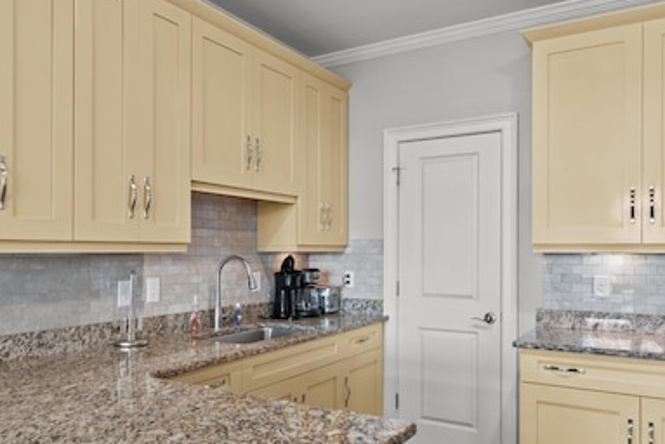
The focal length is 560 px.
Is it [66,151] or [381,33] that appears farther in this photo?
[381,33]

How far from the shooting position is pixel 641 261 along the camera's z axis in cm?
299

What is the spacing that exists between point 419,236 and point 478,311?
601 millimetres

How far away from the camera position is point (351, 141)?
399 centimetres

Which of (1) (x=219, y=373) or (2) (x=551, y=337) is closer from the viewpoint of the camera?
(1) (x=219, y=373)

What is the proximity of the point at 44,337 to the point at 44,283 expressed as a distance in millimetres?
222

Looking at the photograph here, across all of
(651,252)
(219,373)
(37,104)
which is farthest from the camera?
(651,252)

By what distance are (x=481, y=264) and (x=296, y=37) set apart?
1.89 meters

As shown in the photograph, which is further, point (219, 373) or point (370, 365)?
point (370, 365)

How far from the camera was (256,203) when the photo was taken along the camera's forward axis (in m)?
3.64

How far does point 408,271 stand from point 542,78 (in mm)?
1400

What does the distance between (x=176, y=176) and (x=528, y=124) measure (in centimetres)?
205

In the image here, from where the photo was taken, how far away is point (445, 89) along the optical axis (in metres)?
3.65

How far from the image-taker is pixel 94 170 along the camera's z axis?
2.15 m

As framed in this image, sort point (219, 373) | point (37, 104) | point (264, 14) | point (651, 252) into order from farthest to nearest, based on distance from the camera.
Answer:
point (264, 14)
point (651, 252)
point (219, 373)
point (37, 104)

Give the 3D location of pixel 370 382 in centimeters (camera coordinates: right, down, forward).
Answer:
(24, 102, 354)

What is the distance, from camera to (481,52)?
3.54 m

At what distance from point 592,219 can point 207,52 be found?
80.6 inches

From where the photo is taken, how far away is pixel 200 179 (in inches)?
105

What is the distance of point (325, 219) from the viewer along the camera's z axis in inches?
146

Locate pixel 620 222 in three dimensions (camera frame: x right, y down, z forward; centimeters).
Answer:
(139, 1, 278)

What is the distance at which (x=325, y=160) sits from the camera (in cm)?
370

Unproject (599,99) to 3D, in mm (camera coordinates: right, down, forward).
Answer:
(1303, -592, 2847)
